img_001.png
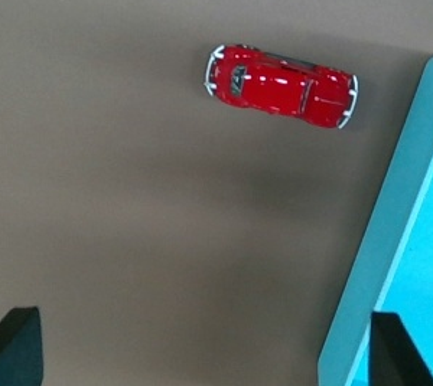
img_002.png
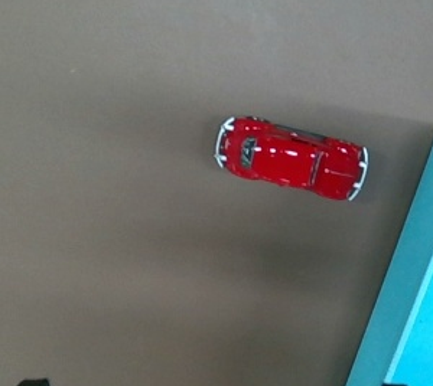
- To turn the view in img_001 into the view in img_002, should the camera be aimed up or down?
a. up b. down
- a.
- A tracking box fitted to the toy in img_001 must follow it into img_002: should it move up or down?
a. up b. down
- b.
